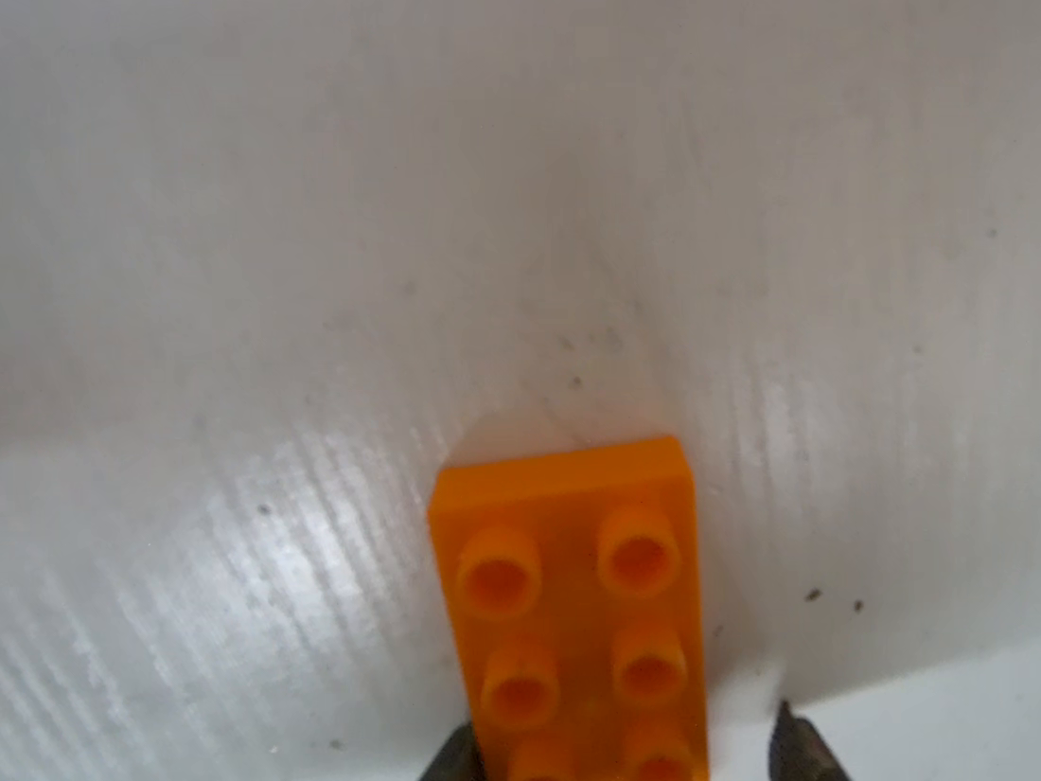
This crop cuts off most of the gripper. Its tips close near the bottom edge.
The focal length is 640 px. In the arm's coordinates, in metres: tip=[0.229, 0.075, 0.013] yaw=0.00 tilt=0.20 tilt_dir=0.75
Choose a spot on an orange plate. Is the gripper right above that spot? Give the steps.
Orange plate: at (572, 554)
Where the gripper would land: (617, 767)
Offset right in the picture ~ -0.007 m
Offset up in the picture ~ 0.037 m
Picture right, in the arm's axes = (cos(yaw), sin(yaw)) = (cos(0.00), sin(0.00)) = (1.000, 0.000)
Picture up, in the arm's axes = (-sin(yaw), cos(yaw)) = (0.000, 1.000)
Move = offset right * picture right + offset up * picture up = -0.007 * (1.000, 0.000) + 0.037 * (0.000, 1.000) = (-0.007, 0.037) m
Target = tip + move = (0.229, 0.075) + (-0.007, 0.037) = (0.222, 0.112) m
Length of the move = sqrt((-0.007)**2 + 0.037**2) = 0.038 m
Lined up (within 0.02 m)? 0.038 >= 0.02, so no
